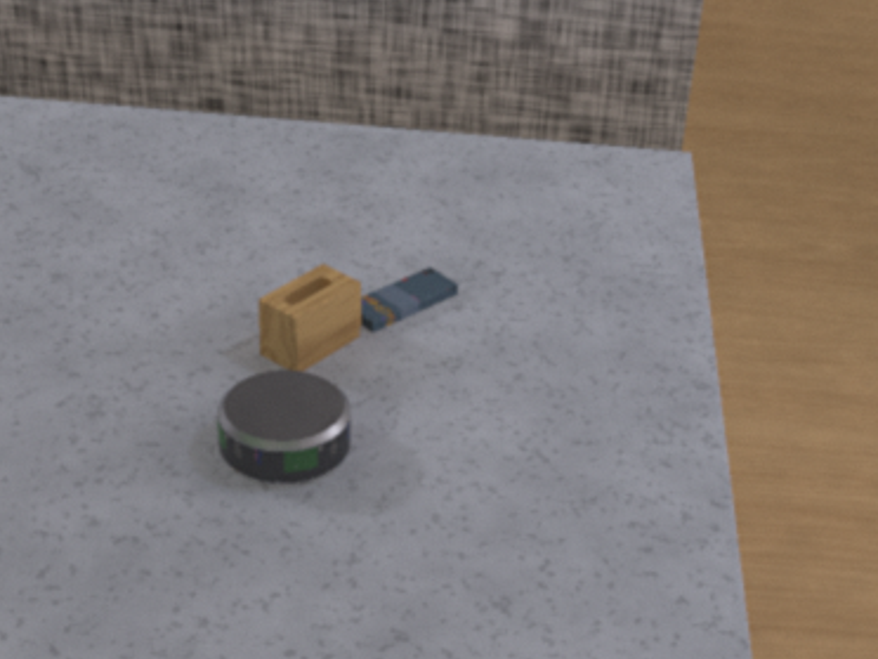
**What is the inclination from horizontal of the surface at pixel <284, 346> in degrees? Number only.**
90

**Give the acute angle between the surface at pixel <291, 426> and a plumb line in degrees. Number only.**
90

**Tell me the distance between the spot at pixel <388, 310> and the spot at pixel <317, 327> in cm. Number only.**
7

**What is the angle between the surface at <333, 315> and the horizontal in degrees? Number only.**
89

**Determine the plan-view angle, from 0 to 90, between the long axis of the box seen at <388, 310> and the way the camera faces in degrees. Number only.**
46

